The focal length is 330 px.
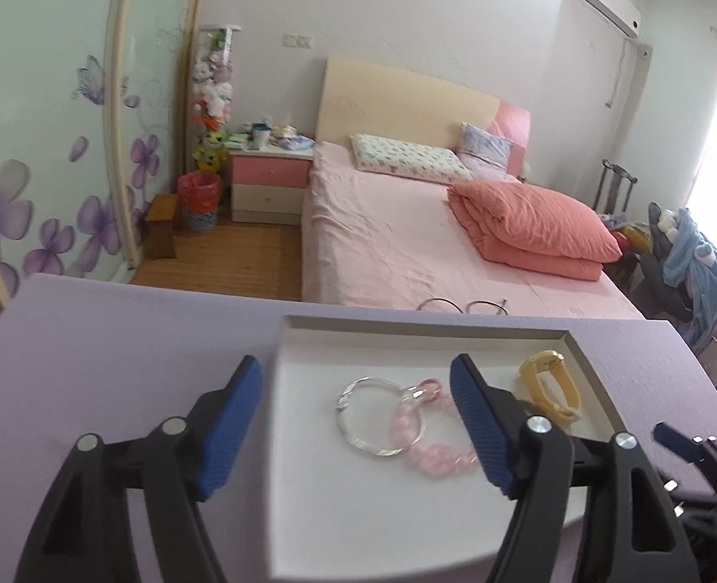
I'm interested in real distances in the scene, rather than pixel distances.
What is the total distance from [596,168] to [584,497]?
317.3cm

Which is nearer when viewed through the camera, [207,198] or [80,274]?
[80,274]

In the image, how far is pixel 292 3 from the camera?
1.329 metres

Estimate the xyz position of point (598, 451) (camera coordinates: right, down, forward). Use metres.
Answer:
(0.065, 0.044, 0.063)

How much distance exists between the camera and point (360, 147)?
5.406 ft

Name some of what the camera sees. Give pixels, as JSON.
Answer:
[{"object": "wall air conditioner", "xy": [605, 7]}]

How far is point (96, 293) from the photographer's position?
0.895ft

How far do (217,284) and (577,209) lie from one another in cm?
163.7

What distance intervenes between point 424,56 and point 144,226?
193.1 cm

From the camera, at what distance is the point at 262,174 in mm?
1670

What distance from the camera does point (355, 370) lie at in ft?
0.899

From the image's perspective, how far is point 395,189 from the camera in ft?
4.881

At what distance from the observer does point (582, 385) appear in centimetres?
29.3

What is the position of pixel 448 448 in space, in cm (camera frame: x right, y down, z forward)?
(7.0, 12.4, 22.9)

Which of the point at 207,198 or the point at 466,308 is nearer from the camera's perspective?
the point at 466,308

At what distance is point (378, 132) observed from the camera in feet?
6.132

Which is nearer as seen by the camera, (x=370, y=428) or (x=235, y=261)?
(x=370, y=428)

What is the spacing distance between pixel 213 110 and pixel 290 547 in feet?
6.446
